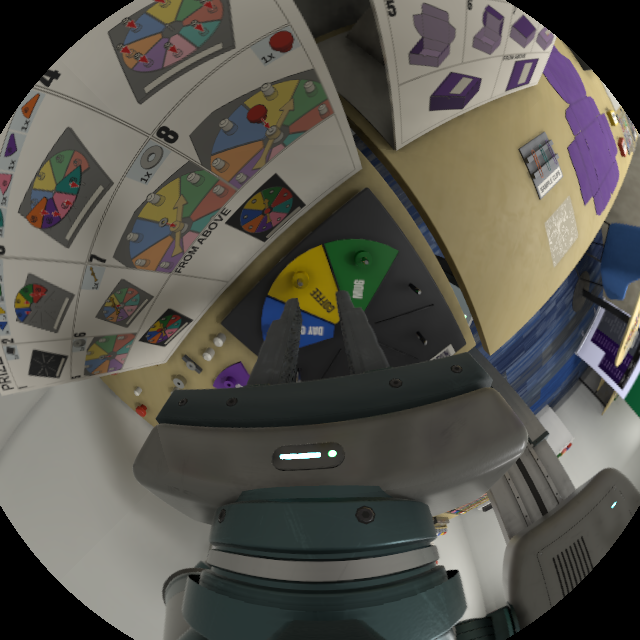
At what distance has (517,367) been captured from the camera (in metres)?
1.42

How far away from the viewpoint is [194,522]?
33.7 centimetres

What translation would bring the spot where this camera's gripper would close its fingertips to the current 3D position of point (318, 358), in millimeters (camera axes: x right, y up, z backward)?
(-1, -66, -95)

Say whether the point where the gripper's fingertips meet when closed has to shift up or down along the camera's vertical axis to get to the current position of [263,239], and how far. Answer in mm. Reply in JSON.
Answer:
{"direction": "up", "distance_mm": 77}

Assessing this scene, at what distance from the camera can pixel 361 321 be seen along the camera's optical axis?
139 millimetres

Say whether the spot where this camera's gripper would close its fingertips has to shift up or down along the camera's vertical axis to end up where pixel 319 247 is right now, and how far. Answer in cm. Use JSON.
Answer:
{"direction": "up", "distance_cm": 6.6}

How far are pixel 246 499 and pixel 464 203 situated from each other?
342 millimetres

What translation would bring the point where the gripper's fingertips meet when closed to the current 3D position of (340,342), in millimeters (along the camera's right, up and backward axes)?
(28, -42, -84)

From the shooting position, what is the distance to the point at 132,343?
0.693ft

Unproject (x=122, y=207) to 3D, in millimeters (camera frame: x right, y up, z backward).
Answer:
(-126, 72, -89)

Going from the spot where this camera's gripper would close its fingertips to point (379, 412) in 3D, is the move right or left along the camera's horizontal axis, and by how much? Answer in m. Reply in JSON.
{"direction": "right", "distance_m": 0.019}

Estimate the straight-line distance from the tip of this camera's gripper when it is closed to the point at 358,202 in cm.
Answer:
12.2

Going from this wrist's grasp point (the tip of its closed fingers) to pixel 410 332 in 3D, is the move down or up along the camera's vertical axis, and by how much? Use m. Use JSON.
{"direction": "down", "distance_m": 0.030}

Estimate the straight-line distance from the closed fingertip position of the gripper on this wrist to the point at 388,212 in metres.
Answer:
0.14

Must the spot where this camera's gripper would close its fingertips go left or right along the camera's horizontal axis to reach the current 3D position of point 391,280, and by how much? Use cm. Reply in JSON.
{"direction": "right", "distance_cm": 8.7}

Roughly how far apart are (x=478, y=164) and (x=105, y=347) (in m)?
0.53

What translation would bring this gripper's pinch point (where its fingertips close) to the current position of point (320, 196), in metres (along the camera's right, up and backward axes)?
(0.002, 0.123, -0.012)

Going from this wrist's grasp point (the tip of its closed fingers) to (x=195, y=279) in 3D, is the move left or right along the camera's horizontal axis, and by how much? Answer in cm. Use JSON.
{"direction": "left", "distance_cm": 13.2}

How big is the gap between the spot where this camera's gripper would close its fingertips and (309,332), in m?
0.08

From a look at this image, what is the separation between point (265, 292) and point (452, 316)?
0.26m
